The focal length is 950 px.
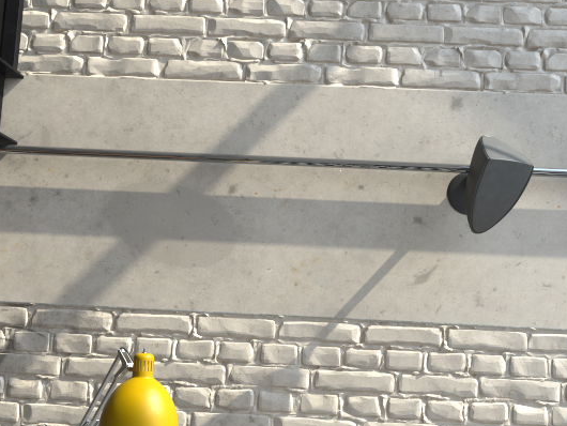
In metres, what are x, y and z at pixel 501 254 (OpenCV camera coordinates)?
(0.71, 0.13, 3.07)

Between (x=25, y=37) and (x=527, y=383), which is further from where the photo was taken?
(x=25, y=37)

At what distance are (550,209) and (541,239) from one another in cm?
10

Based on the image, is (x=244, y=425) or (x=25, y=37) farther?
(x=25, y=37)

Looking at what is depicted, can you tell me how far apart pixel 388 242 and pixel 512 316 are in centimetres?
47

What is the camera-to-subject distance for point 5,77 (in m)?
3.27

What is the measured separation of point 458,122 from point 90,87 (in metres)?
1.25

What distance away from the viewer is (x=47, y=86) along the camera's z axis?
10.7 ft

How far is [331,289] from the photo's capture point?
3.10 meters

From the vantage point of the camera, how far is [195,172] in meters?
3.18

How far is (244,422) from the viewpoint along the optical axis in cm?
307

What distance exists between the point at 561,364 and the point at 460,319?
350 millimetres

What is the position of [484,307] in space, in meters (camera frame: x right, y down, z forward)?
(0.65, 0.31, 3.06)

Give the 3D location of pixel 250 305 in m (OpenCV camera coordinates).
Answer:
(-0.11, 0.30, 3.11)

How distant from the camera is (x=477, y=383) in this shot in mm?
3031

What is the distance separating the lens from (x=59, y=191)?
321cm

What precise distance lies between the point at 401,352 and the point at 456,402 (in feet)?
0.77

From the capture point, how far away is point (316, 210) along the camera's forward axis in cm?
314

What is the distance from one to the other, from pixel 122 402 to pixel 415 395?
3.54 ft

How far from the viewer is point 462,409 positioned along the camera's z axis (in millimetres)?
3021
